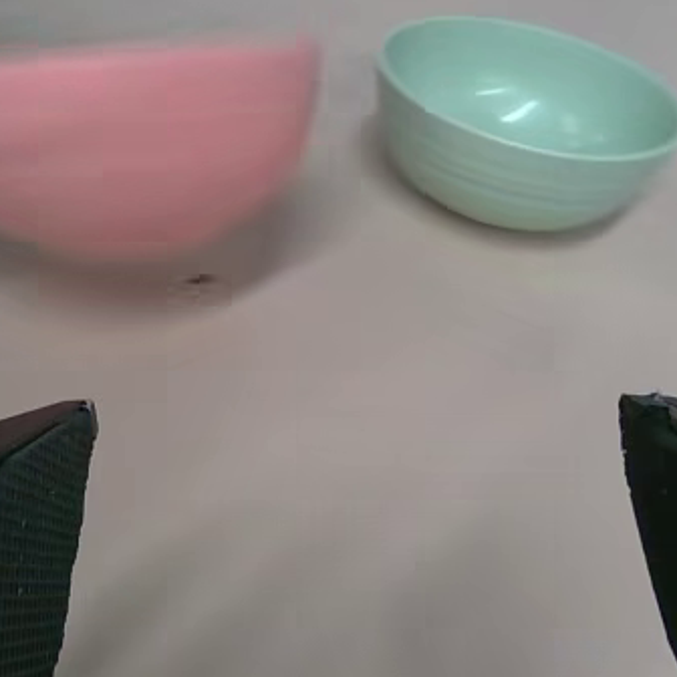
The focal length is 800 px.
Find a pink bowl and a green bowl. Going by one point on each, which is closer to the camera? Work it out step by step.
Pink bowl: at (111, 136), depth: about 20.5 cm
Green bowl: at (532, 115), depth: about 37.9 cm
Compare the depths: 20.5 < 37.9
Closer to the camera: pink bowl
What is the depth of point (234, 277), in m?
0.295
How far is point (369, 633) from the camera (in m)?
0.196
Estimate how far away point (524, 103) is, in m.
0.378
